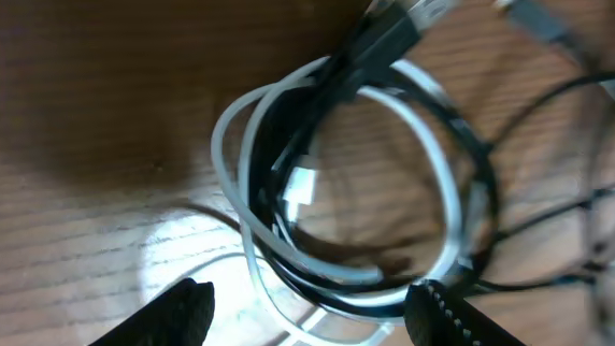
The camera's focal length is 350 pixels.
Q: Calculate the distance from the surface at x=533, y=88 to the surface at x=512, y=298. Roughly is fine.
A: Approx. 0.12 metres.
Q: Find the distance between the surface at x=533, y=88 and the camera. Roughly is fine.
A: Approx. 0.17 metres.
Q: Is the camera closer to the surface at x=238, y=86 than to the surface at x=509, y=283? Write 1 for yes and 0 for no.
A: 1
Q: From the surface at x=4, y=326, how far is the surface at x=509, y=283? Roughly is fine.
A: Approx. 0.24 metres.
